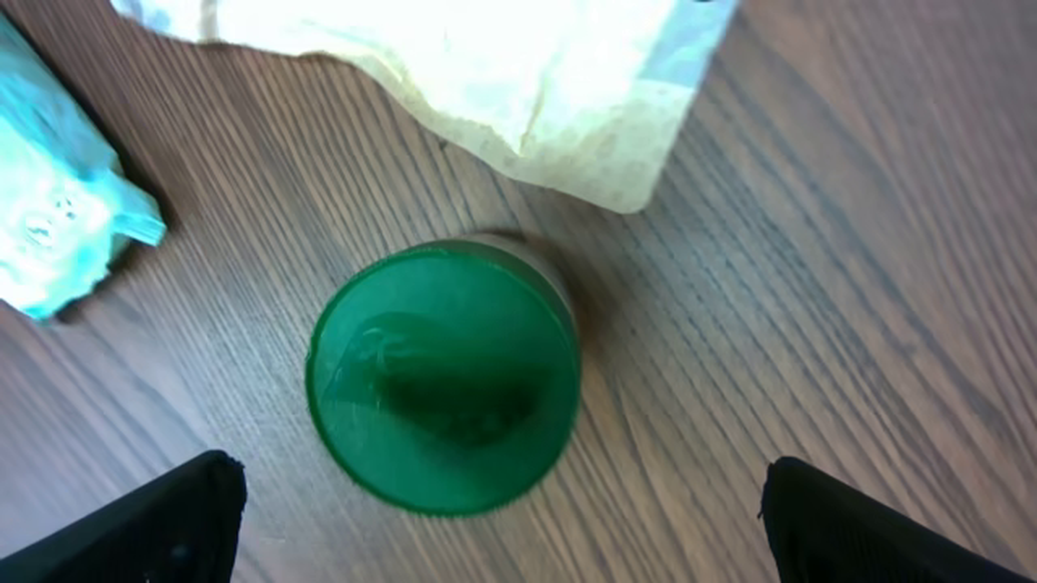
Asked to hand over the left-hand one of the two as seen in the picture, which would you give, the teal packet at column 76, row 211 or the green cap at column 444, row 357?
The teal packet.
With focus locked on the teal packet at column 76, row 211, does the green cap at column 444, row 357 sit behind the focus or in front of the focus?
In front of the focus.
Suppose the green cap at column 444, row 357 gets packed so it sits right over the teal packet at column 76, row 211. In the photo, does the green cap at column 444, row 357 move right or left?
Left.
If you crop this photo a little at a time from the top edge, which of the green cap at column 444, row 357 or the teal packet at column 76, row 211 gets cut off first?
The teal packet.
